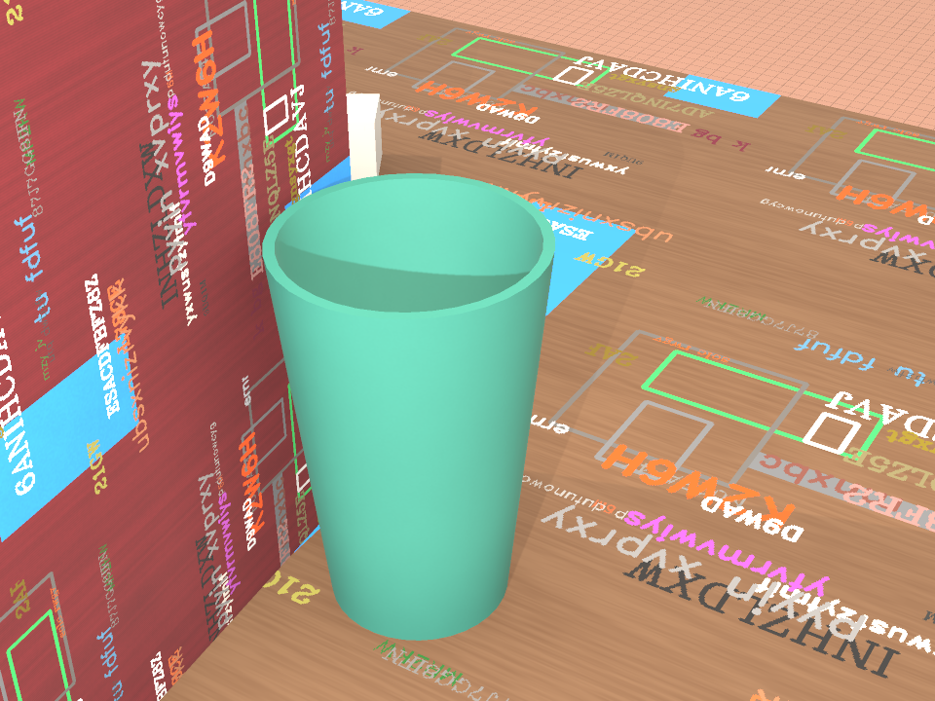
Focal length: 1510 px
Operator: Assess if pixel <439, 573> is at a larger distance from the camera than pixel <98, 323>. Reply YES or NO.
Robot: YES
Operator: Assess if pixel <63, 385> is at a larger distance from the camera than pixel <332, 697>. Reply YES or NO.
Robot: NO
Operator: Give the depth of the cup located at <413, 386> relative to the camera.
Robot: 35.6 cm
Operator: Report the point-to-point distance between pixel <438, 524> and pixel <332, 697>.
Robot: 5.6 cm
Operator: Is the separation between pixel <252, 167> and the camera under 60 cm? Reply YES or NO.
Robot: YES
Operator: depth from camera for pixel <438, 524>
Robot: 38.7 cm
Operator: Find the distance between pixel <449, 650> and the camera.
Robot: 41.2 cm
